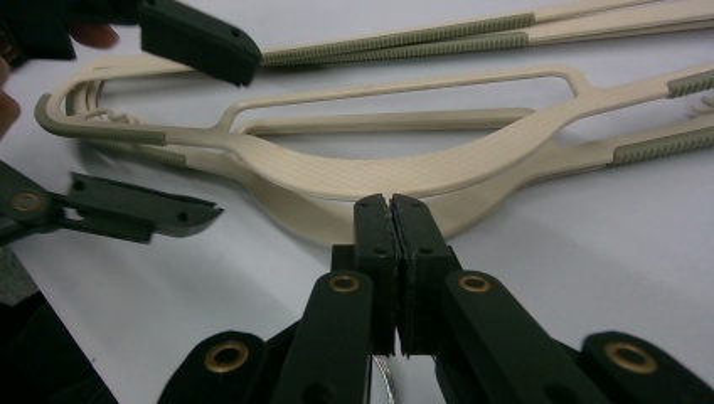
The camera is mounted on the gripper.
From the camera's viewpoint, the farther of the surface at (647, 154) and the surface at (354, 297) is the surface at (647, 154).
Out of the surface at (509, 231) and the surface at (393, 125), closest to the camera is the surface at (509, 231).
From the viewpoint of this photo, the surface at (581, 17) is 0.19 meters away.
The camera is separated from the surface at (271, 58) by 0.22 meters.
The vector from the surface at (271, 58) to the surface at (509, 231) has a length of 0.16 meters.
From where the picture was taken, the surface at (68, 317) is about 0.18 meters away.
